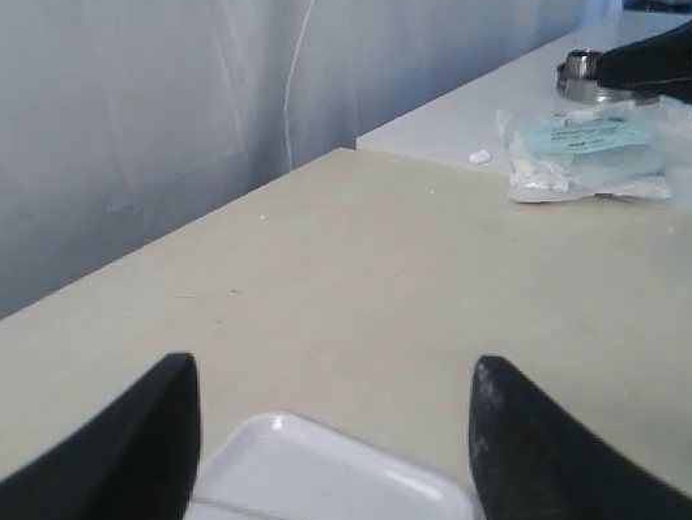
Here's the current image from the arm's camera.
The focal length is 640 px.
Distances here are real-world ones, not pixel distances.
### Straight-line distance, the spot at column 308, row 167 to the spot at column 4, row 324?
51.6 cm

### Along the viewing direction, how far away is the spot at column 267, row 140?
109.1 cm

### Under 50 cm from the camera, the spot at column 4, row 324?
no

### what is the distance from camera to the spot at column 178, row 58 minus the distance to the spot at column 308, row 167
-14.4 cm

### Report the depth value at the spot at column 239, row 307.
69.0 cm

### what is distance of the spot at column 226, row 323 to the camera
66.7 cm

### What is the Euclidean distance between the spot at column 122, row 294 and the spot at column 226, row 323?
14.4 cm

